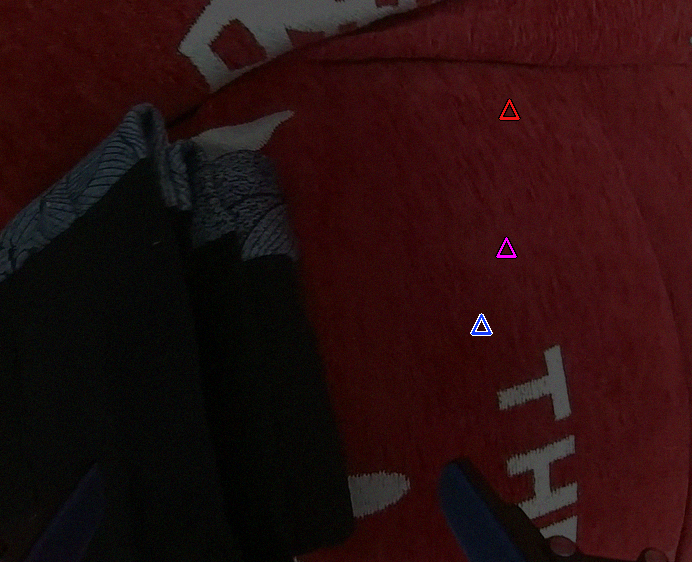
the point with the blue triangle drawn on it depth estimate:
164mm
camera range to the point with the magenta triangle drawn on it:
169mm
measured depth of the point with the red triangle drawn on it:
189mm
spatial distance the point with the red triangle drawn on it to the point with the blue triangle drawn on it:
120mm
